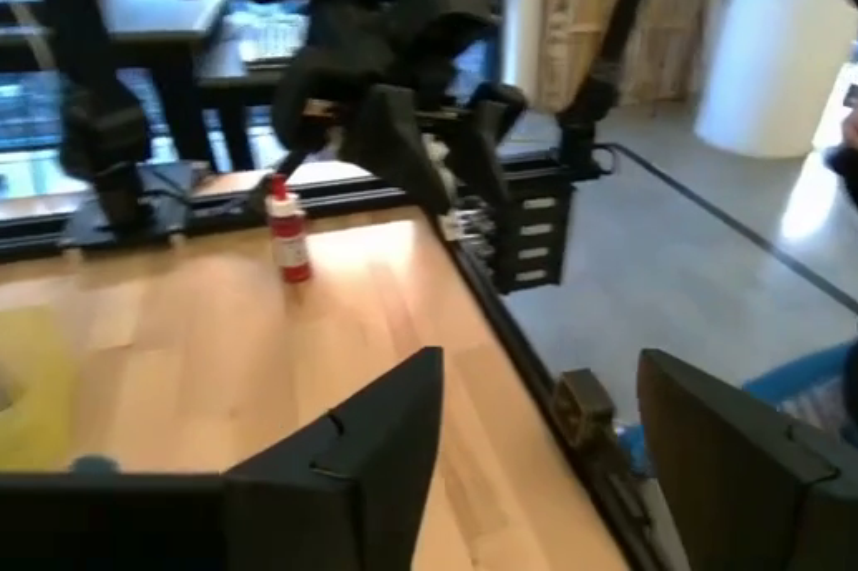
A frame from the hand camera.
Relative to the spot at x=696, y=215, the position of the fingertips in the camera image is lower.
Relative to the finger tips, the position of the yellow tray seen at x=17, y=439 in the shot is lower.
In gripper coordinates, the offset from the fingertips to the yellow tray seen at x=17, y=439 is 34.4 cm left, 18.0 cm down and 21.6 cm forward.
